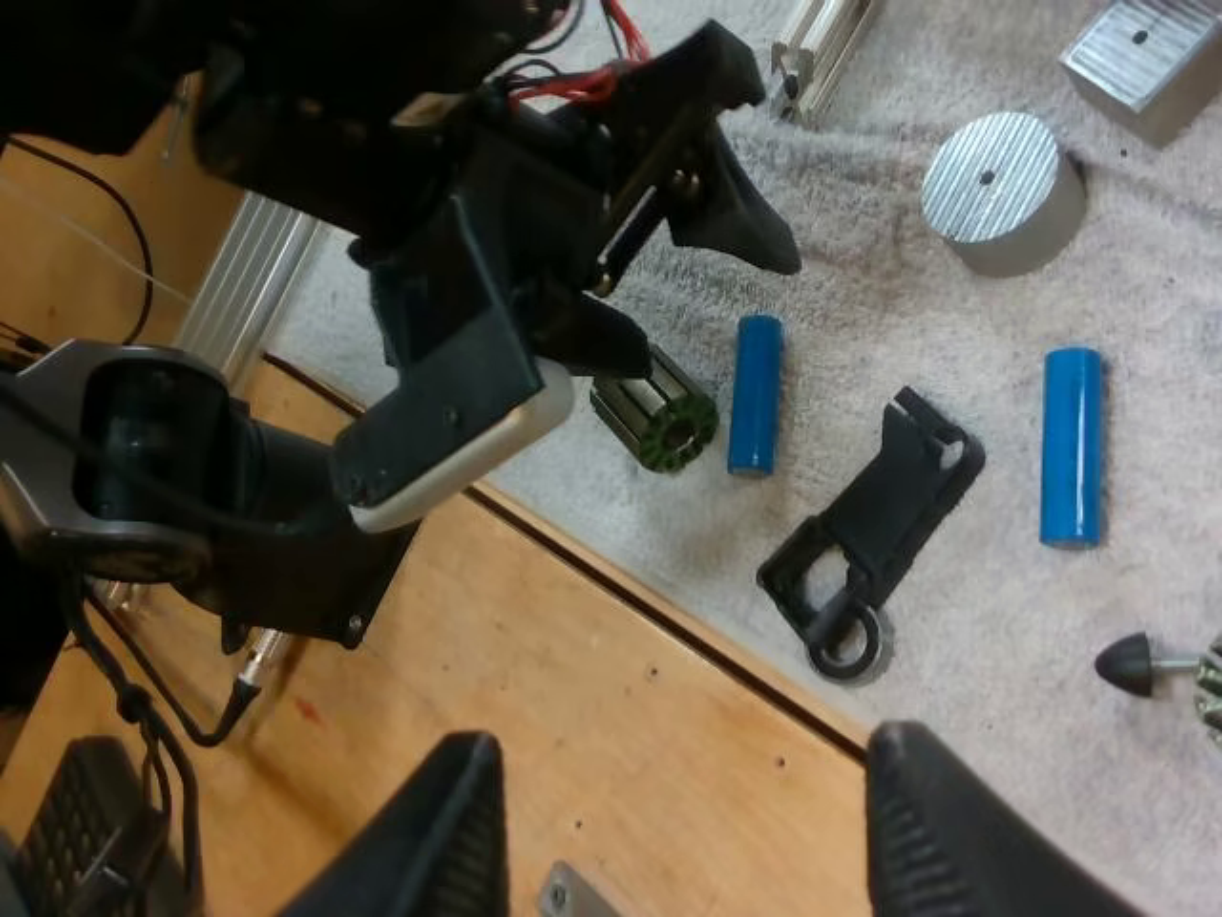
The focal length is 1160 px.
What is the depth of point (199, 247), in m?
1.205
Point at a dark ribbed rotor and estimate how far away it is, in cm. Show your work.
Location: (653, 421)
Opposite edges: (621, 440), (691, 378)
Apparent size = sqrt((691 - 621)^2 + (440 - 378)^2) = 94 px
Real size: about 3.9 cm
Distance from the camera = focal length * real size / apparent size = 1160 * 3.9 / 94 = 48.1 cm
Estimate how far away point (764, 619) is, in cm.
44.8
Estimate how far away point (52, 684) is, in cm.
79.2
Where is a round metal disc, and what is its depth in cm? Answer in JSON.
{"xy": [1003, 180], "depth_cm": 40.4}
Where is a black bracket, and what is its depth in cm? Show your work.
Location: (871, 535)
Opposite edges: (802, 641), (965, 432)
Apparent size = sqrt((965 - 802)^2 + (641 - 432)^2) = 265 px
Real size: about 9.3 cm
Distance from the camera = focal length * real size / apparent size = 1160 * 9.3 / 265 = 40.7 cm
